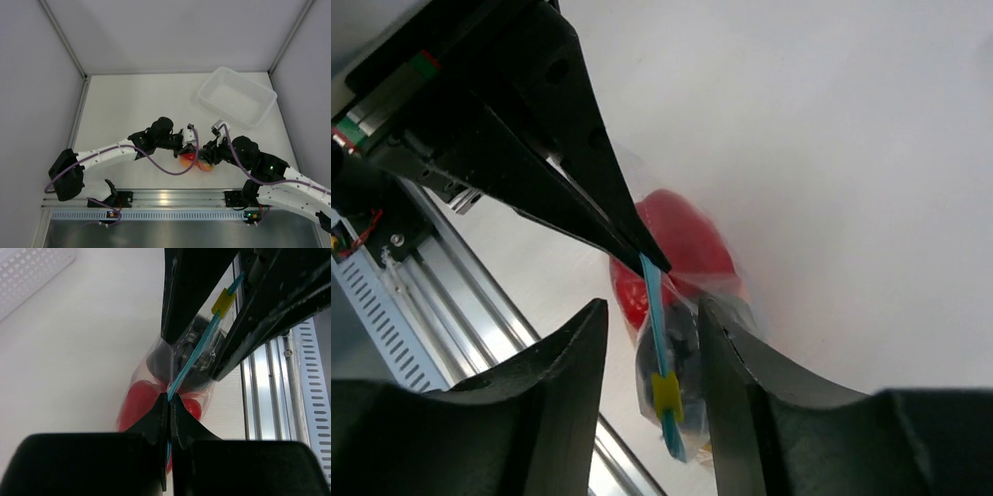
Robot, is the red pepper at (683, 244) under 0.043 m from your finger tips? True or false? False.
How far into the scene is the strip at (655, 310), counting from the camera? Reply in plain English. It's 0.169 m away.
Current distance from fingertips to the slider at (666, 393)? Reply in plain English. The fingertips are 0.035 m from the slider at (666, 393).
